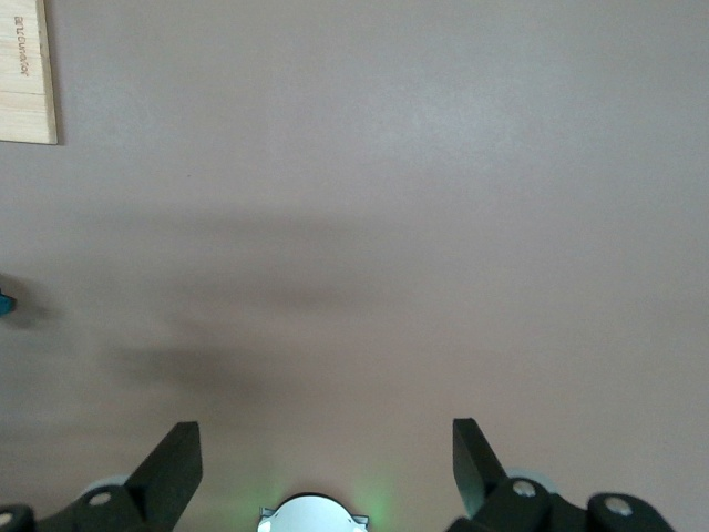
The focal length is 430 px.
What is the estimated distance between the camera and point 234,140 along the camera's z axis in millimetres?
589

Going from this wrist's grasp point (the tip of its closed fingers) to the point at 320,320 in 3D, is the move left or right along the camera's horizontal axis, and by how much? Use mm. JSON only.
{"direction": "left", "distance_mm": 44}

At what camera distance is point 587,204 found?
594 millimetres

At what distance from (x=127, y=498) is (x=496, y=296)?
588 millimetres

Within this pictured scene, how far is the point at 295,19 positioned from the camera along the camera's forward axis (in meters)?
0.55

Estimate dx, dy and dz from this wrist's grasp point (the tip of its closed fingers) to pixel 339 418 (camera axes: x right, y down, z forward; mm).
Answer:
(-18, 182, 523)

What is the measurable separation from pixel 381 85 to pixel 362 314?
0.32 meters

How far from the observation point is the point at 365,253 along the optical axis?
62.1 centimetres

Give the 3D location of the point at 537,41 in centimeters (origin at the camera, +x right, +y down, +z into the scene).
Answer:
(23.2, -29.1, 54.6)

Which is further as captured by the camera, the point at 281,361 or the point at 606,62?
the point at 281,361

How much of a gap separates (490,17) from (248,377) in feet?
2.01

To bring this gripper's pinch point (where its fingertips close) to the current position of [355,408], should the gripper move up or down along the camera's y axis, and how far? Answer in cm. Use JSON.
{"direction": "down", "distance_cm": 16.4}

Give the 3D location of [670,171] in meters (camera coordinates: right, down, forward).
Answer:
(0.428, -0.132, 0.580)

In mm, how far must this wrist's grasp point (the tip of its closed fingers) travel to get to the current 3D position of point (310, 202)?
471

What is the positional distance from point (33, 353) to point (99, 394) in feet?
0.39

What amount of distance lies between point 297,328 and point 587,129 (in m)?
0.49

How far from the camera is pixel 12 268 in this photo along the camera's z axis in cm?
64.2

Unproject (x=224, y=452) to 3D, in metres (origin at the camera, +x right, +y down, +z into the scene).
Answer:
(-0.221, 0.307, 0.708)

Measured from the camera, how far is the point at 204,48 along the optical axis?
56.1 cm

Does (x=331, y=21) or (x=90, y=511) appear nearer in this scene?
(x=90, y=511)

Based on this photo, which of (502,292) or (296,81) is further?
(502,292)

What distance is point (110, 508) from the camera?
0.327 ft

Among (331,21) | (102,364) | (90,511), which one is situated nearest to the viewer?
(90,511)

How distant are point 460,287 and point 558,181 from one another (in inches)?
7.86

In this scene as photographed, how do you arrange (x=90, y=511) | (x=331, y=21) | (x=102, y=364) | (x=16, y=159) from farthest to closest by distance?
(x=102, y=364) > (x=16, y=159) > (x=331, y=21) > (x=90, y=511)

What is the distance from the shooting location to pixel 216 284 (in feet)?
2.10

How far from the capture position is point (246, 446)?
2.310ft
